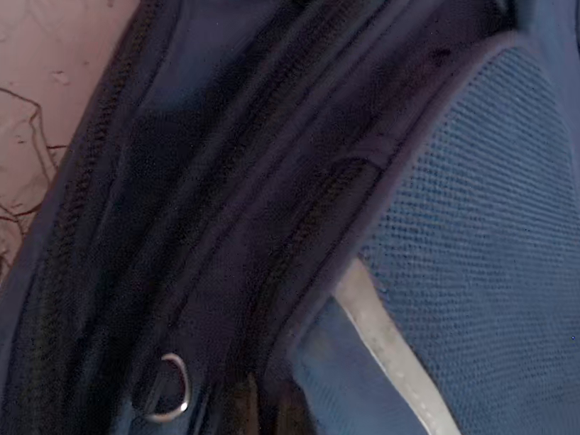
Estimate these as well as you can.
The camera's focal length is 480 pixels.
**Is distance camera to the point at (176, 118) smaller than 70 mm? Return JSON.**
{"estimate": false}

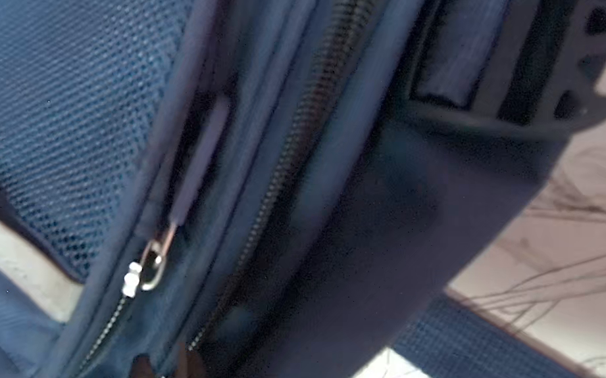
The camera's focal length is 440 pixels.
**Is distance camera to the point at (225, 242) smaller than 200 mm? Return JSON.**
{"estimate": true}

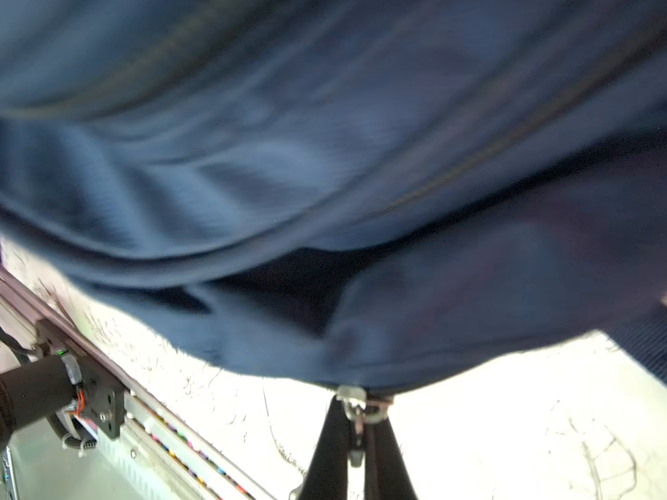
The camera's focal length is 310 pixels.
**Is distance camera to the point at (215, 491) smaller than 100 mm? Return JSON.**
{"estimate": false}

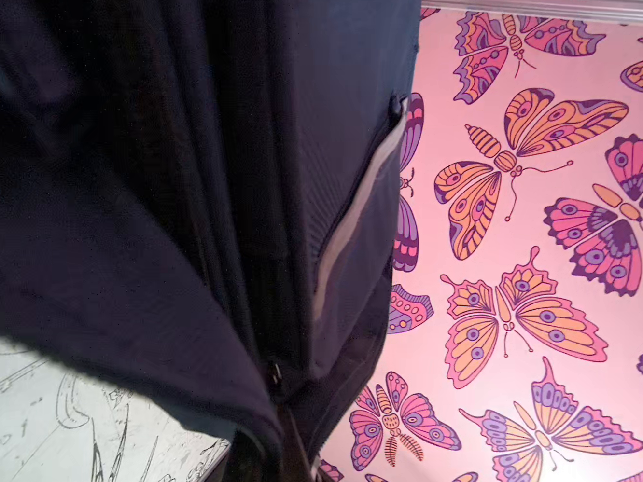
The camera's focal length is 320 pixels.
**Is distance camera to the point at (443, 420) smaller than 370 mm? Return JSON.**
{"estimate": false}

